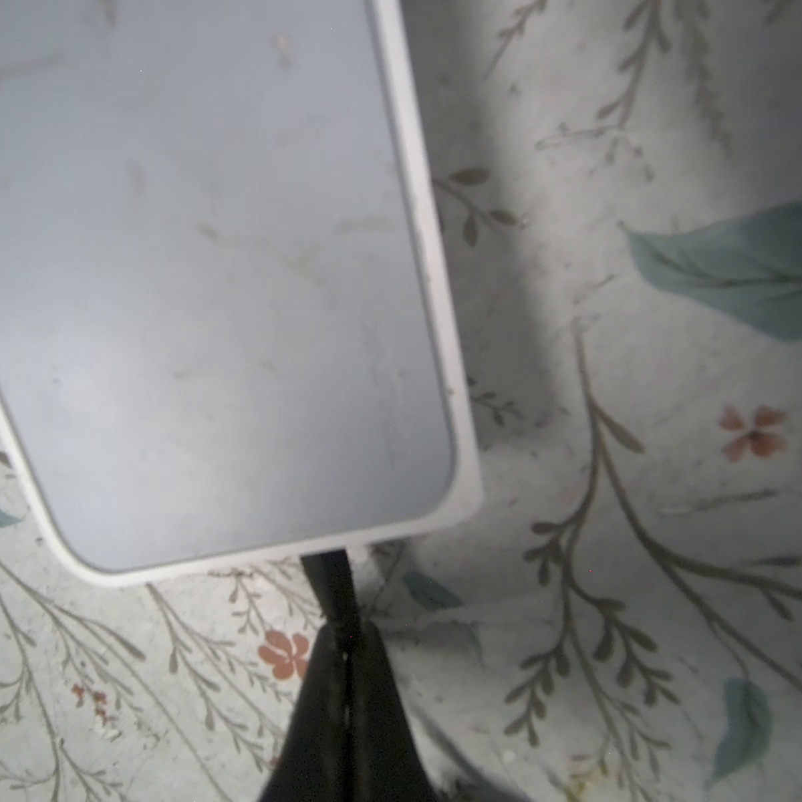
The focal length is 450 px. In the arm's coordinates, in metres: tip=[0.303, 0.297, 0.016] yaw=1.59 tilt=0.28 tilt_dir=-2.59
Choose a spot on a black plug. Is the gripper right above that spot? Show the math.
Black plug: pixel (328, 579)
Where the gripper would land: (349, 626)
Gap right in the image ≈ -0.003 m
Gap up in the image ≈ 0.018 m
Image right, in the arm's axes = (cos(yaw), sin(yaw)) = (cos(1.59), sin(1.59)) = (-0.019, 1.000)
Image up, in the arm's axes = (-sin(yaw), cos(yaw)) = (-1.000, -0.019)
Move = gap right × image right + gap up × image up = -0.003 × (-0.019, 1.000) + 0.018 × (-1.000, -0.019) = (-0.018, -0.003) m
Target = tip + move = (0.303, 0.297) + (-0.018, -0.003) = (0.285, 0.294) m
Length of the move = √((-0.018)² + (-0.003)²) = 0.018 m
Lined up (within 0.02 m)? 0.018 < 0.02, so yes
